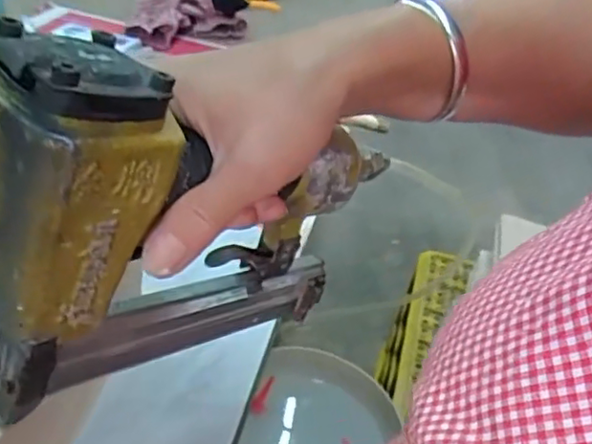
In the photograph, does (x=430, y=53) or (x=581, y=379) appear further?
(x=430, y=53)

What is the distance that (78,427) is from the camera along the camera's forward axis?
1.253 ft

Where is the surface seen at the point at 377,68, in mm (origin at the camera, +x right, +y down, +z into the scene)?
(35, -67, 280)

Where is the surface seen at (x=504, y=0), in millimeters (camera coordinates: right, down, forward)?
(105, -112, 329)

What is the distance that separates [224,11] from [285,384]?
2.054 feet

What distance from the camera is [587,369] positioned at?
0.165 metres

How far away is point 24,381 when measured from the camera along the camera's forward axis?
251 mm

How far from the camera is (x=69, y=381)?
27.5cm

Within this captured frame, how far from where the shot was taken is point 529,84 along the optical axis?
32.2cm

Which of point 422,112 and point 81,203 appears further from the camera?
point 422,112

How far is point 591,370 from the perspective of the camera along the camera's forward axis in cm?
16.4

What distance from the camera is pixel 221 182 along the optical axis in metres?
0.242

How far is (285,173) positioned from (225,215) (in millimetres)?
29

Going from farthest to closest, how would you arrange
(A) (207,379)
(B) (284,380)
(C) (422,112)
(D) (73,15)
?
(D) (73,15) → (B) (284,380) → (A) (207,379) → (C) (422,112)

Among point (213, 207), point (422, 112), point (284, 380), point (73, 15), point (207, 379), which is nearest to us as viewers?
point (213, 207)

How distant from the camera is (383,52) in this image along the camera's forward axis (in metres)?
0.285

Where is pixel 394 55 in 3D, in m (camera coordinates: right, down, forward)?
(0.044, -0.075, 0.287)

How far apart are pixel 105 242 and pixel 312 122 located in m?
0.098

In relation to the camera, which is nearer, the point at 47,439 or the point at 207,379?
the point at 47,439

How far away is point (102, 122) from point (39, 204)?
0.032m

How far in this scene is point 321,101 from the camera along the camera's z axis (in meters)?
0.262

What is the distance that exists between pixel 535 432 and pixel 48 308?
15.9 centimetres

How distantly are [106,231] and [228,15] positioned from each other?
94.4 cm
